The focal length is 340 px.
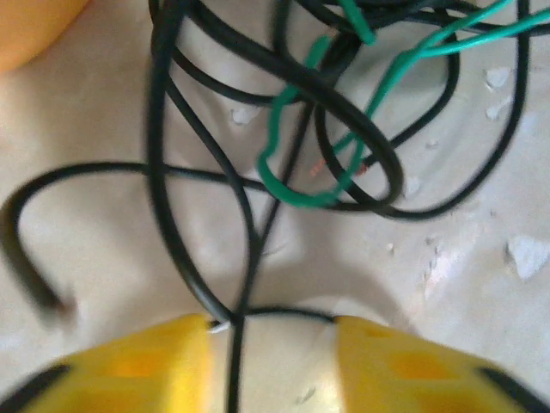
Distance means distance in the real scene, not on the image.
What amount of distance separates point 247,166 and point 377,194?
0.041 metres

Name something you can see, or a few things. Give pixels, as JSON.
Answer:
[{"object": "bright green cable", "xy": [265, 171]}]

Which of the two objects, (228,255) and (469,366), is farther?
(228,255)

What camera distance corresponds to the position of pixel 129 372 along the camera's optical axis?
0.245ft

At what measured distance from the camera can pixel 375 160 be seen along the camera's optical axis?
10.3 centimetres

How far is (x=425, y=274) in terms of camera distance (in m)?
0.102

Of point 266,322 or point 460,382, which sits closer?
point 460,382

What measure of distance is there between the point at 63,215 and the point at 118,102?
0.038 meters

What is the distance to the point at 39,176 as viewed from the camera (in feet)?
0.332

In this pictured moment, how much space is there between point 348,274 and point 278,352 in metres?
0.031

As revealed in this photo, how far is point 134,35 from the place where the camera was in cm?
10.6

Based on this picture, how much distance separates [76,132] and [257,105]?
0.185 feet

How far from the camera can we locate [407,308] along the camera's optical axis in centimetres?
10.1

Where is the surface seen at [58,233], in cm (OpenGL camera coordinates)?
(-6.3, -0.7, -10.0)

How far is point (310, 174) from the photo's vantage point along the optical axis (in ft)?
0.340

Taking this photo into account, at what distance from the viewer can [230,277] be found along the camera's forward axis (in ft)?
0.329

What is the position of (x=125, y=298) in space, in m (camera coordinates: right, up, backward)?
(-0.042, -0.026, -0.099)
